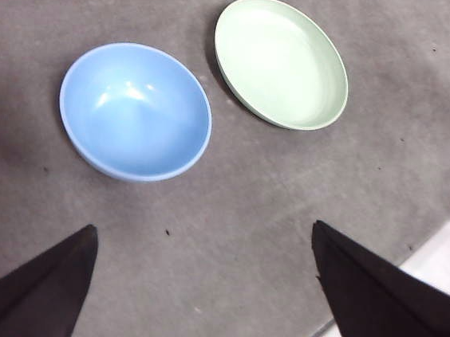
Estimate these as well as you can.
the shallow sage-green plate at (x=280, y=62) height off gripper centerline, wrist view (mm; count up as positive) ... +5
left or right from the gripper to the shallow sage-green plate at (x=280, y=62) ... right
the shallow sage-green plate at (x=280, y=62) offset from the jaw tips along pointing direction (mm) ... 401
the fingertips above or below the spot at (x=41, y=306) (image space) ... above
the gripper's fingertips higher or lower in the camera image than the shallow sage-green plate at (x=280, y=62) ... lower
